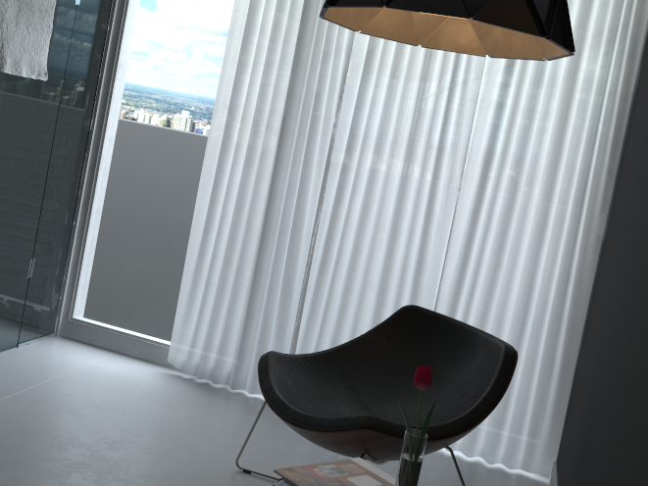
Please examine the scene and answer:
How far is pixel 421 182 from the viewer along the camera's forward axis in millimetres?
3908

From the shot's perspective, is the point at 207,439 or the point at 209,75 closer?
the point at 207,439

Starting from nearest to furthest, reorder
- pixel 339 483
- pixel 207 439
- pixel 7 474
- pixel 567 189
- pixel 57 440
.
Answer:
pixel 339 483
pixel 7 474
pixel 57 440
pixel 207 439
pixel 567 189

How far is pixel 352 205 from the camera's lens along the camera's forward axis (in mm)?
4002

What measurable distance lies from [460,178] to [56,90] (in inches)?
75.2

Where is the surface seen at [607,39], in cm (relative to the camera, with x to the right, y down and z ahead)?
(120, -86, 370)

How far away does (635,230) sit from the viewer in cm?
270

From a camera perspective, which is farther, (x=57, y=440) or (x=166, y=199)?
(x=166, y=199)

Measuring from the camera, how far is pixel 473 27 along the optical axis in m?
2.29

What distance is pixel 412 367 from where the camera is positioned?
340cm

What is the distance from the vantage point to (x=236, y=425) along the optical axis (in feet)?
12.3

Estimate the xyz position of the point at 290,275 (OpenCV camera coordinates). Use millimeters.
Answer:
(-158, 153, 4092)

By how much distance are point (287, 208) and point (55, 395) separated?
4.36 feet

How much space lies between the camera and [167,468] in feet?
10.4

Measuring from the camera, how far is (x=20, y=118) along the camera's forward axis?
3727 mm

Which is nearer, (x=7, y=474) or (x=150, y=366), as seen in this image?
(x=7, y=474)

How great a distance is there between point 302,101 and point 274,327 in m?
1.08

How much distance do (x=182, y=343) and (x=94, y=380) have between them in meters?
0.49

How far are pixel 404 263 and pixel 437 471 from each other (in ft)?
2.94

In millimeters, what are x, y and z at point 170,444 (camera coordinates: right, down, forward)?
(-598, 778, 3388)

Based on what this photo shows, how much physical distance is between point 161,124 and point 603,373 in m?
2.51

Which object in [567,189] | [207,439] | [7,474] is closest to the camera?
[7,474]

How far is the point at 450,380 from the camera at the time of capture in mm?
3279
